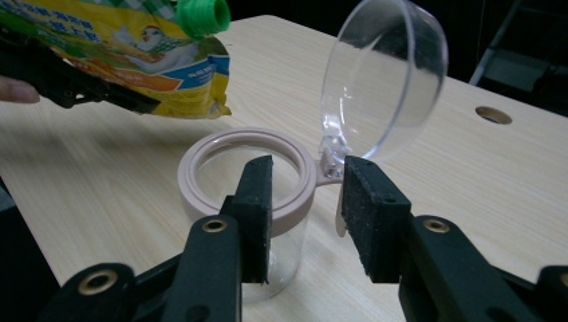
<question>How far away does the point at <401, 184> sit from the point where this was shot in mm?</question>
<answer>301 mm from the camera.</answer>
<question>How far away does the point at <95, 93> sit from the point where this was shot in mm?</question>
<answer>237 mm from the camera.</answer>
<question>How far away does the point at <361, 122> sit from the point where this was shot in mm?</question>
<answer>166 mm from the camera.</answer>
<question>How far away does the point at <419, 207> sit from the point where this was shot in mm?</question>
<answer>279 mm from the camera.</answer>
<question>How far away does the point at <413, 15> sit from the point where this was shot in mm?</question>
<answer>108 mm from the camera.</answer>
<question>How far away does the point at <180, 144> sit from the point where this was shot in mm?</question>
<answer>325 mm from the camera.</answer>
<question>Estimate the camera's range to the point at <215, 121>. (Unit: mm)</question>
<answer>Roughly 362 mm.</answer>
